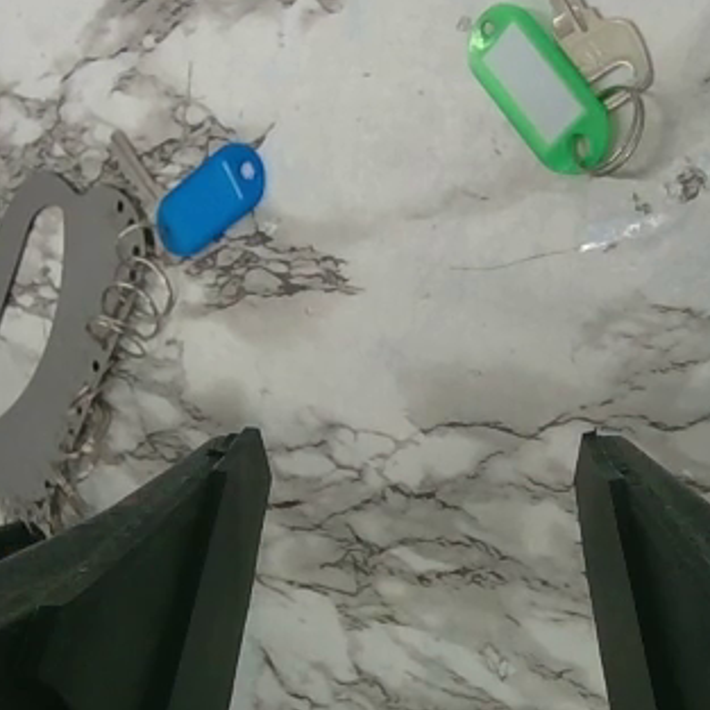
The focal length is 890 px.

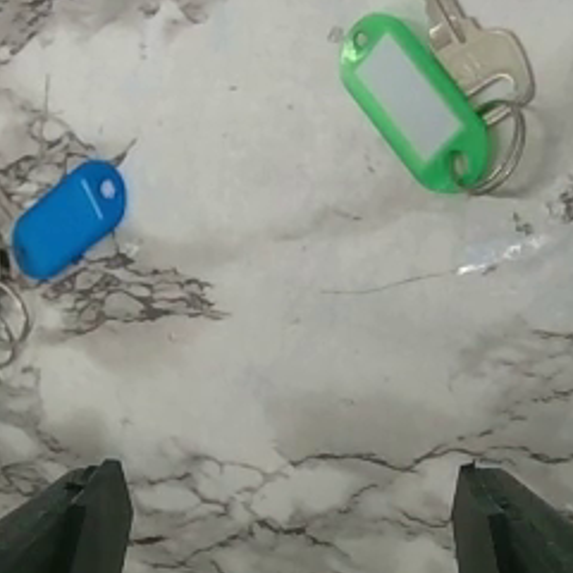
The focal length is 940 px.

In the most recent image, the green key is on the right.
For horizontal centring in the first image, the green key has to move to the left.
